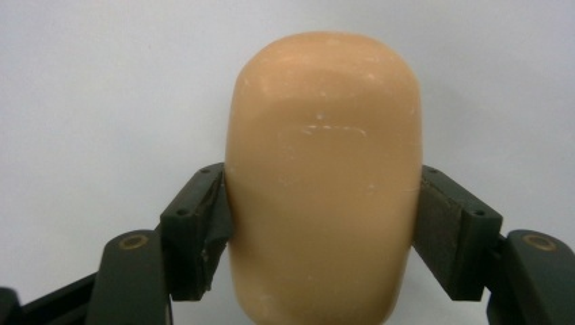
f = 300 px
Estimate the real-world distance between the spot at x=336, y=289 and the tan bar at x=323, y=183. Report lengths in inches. ~1.2 inches
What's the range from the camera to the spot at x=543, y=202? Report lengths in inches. ~5.2 inches
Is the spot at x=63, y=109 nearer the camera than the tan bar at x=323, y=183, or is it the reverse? the tan bar at x=323, y=183
